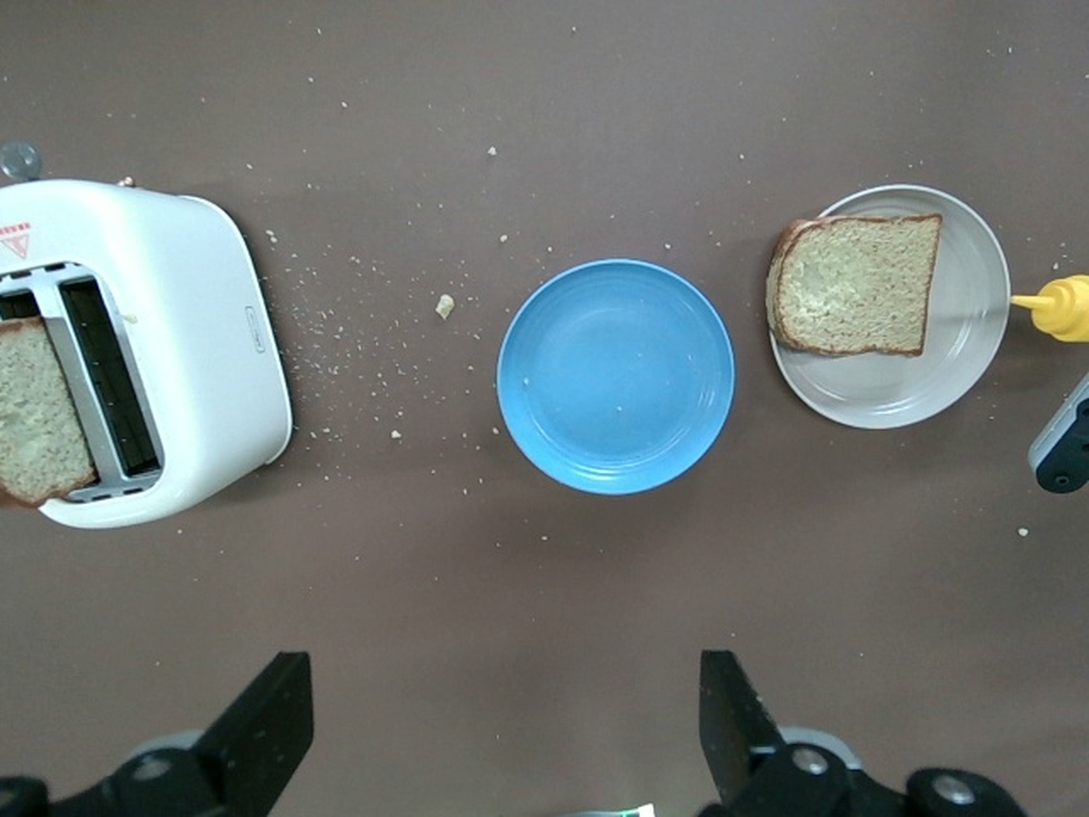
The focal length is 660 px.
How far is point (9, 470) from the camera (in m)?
0.369
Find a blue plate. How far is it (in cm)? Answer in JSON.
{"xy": [615, 382], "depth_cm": 56.8}
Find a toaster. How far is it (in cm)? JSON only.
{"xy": [138, 279], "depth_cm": 40.2}
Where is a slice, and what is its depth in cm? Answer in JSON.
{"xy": [848, 279], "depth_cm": 51.9}
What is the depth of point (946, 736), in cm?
64.5
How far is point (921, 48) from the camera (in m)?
0.516
